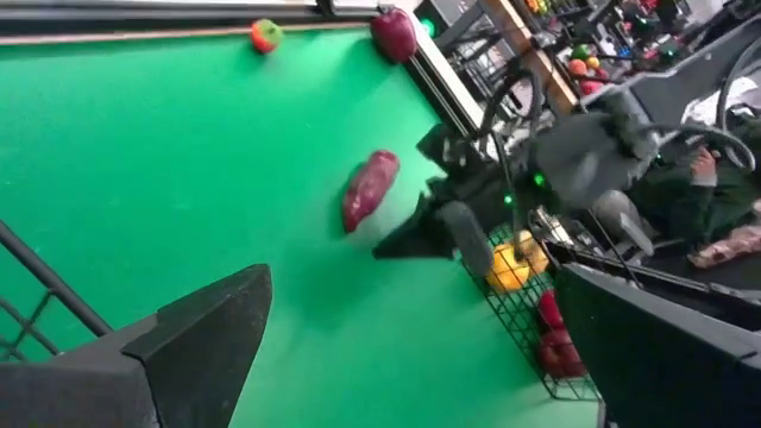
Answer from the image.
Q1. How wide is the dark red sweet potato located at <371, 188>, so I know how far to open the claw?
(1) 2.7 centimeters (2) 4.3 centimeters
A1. 2

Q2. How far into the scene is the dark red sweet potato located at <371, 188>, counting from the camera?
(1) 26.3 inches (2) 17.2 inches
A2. 2

